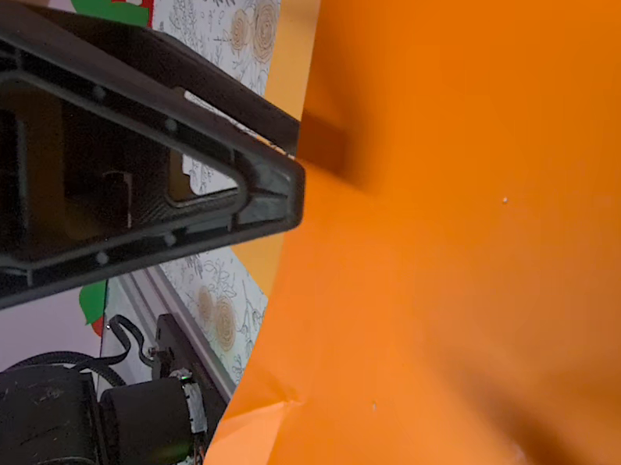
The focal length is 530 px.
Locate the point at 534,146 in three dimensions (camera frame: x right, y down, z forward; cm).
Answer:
(4.2, -1.5, 9.2)

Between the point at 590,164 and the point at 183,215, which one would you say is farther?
the point at 183,215

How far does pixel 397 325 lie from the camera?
129mm

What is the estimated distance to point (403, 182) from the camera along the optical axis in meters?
0.120

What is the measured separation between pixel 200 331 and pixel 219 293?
5.4cm

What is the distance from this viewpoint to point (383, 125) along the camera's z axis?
123mm

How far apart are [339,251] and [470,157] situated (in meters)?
0.051

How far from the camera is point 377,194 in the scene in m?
0.129

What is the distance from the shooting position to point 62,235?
0.150m

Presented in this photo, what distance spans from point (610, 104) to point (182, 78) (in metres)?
0.122

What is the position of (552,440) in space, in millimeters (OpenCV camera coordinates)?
(50, 40, 101)

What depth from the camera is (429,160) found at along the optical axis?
0.366ft

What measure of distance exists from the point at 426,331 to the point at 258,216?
0.046 m

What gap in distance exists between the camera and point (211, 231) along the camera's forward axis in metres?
0.134

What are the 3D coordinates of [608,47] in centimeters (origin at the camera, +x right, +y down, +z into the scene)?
(5.0, -2.9, 8.0)

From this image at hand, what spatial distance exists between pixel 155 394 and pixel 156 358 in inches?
2.84

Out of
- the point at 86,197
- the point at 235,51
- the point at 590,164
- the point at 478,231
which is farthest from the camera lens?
the point at 235,51

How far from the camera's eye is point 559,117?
8.7 centimetres

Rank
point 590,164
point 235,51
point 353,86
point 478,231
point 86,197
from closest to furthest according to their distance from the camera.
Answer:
point 590,164 → point 478,231 → point 353,86 → point 86,197 → point 235,51

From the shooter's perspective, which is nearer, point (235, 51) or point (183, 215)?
point (183, 215)

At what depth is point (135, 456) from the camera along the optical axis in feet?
1.362

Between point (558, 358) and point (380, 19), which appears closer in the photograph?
point (558, 358)

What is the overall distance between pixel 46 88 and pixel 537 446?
129mm
